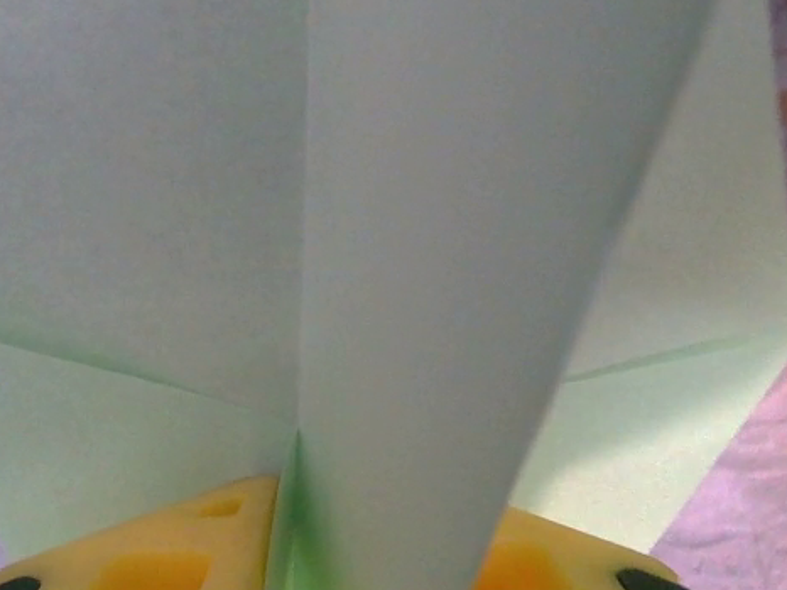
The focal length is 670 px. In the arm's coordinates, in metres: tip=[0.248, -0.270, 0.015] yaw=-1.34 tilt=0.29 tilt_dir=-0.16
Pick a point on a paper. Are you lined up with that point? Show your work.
Paper: at (191, 223)
Spot straight below the gripper: (323, 507)
Error right in the image ≈ -0.017 m
Error up in the image ≈ 0.040 m
Image right, in the arm's axes = (cos(yaw), sin(yaw)) = (cos(-1.34), sin(-1.34)) = (0.229, -0.973)
Image up, in the arm's axes = (-sin(yaw), cos(yaw)) = (0.973, 0.229)
Move = error right · image right + error up · image up = -0.017 · (0.229, -0.973) + 0.040 · (0.973, 0.229) = (0.035, 0.026) m
New position = tip + move = (0.248, -0.270) + (0.035, 0.026) = (0.283, -0.244) m
Distance to move = √(0.035² + 0.026²) = 0.044 m
Lined up (within 0.02 m)? 0.044 ≥ 0.02, so no
